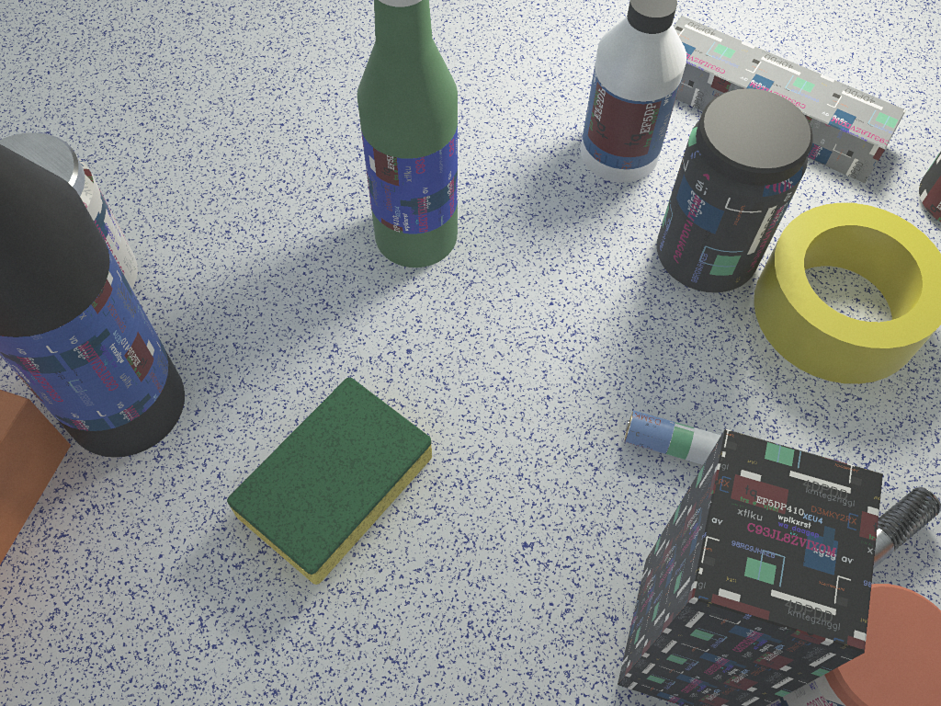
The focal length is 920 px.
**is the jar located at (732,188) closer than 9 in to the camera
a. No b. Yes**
a. No

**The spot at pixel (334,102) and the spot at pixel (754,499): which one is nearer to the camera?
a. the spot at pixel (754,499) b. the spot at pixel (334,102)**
a. the spot at pixel (754,499)

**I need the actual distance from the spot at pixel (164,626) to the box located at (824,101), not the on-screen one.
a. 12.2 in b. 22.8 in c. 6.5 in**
b. 22.8 in

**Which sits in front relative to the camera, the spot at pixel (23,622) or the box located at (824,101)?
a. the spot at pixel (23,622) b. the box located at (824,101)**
a. the spot at pixel (23,622)

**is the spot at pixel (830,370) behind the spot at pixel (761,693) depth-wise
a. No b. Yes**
b. Yes

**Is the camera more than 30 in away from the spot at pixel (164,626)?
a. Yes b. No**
b. No

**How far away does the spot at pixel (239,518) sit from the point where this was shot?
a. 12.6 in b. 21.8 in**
b. 21.8 in

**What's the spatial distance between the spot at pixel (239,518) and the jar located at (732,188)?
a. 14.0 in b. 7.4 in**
a. 14.0 in

